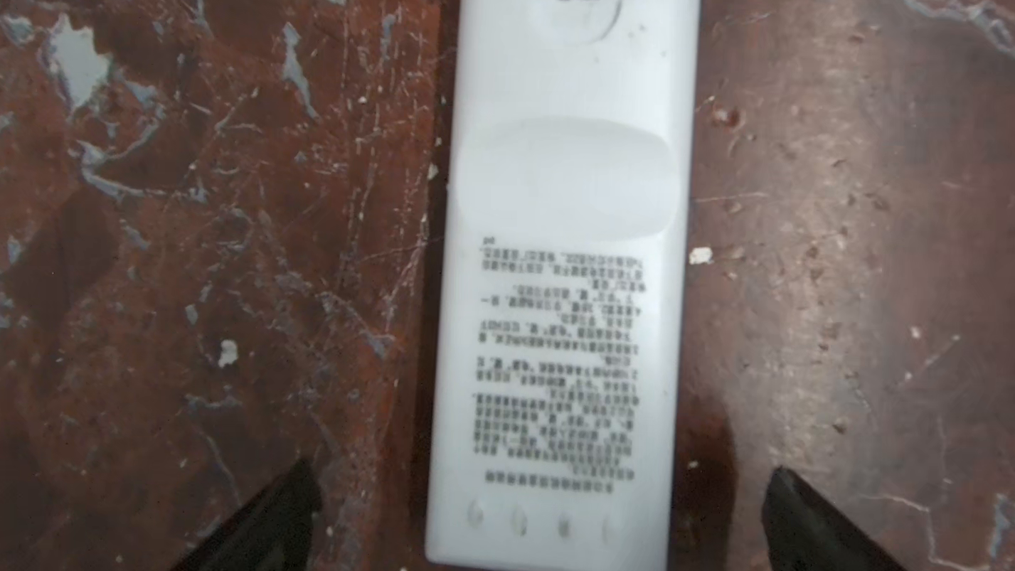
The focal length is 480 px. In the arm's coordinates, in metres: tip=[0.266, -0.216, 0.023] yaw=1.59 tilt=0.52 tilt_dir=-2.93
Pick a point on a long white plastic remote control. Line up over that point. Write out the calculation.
Long white plastic remote control: at (571, 149)
Where the gripper would land: (534, 501)
Error right in the picture ≈ 0.008 m
Error up in the picture ≈ 0.064 m
Picture right, in the arm's axes = (cos(yaw), sin(yaw)) = (cos(1.59), sin(1.59)) = (-0.019, 1.000)
Picture up, in the arm's axes = (-sin(yaw), cos(yaw)) = (-1.000, -0.019)
Move = error right · picture right + error up · picture up = 0.008 · (-0.019, 1.000) + 0.064 · (-1.000, -0.019) = (-0.064, 0.007) m
New position = tip + move = (0.266, -0.216) + (-0.064, 0.007) = (0.202, -0.209) m
Distance to move = √((-0.064)² + 0.007²) = 0.064 m
Already lined up (within 0.02 m)? 0.064 ≥ 0.02, so no
